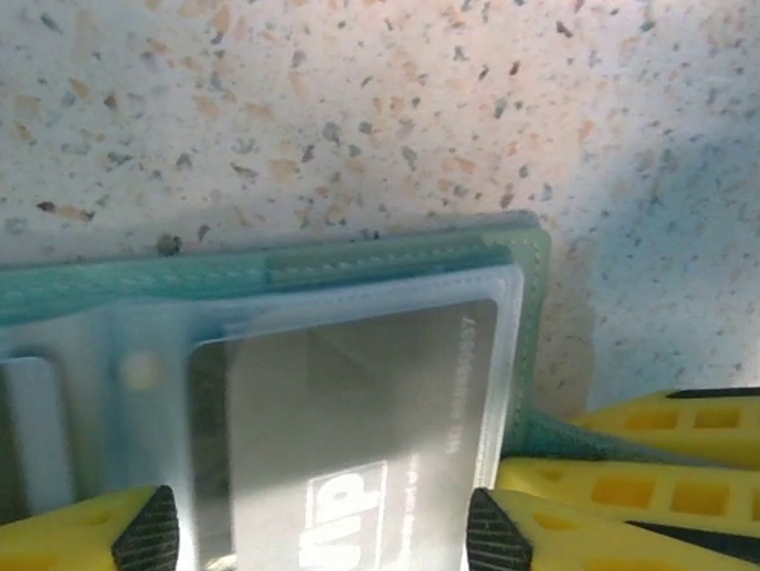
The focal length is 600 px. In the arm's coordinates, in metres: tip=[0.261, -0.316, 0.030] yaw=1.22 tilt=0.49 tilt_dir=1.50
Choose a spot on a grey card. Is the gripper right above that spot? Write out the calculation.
Grey card: at (345, 425)
Going straight down, the gripper lands at: (302, 491)
Gap right in the picture ≈ 0.008 m
Gap up in the picture ≈ 0.010 m
Picture right, in the arm's axes = (cos(yaw), sin(yaw)) = (cos(1.22), sin(1.22)) = (0.344, 0.939)
Picture up, in the arm's axes = (-sin(yaw), cos(yaw)) = (-0.939, 0.344)
Move = gap right × picture right + gap up × picture up = 0.008 × (0.344, 0.939) + 0.010 × (-0.939, 0.344) = (-0.007, 0.011) m
Target = tip + move = (0.261, -0.316) + (-0.007, 0.011) = (0.254, -0.305) m
Distance to move = √((-0.007)² + 0.011²) = 0.013 m
Lined up (within 0.02 m)? 0.013 < 0.02, so yes
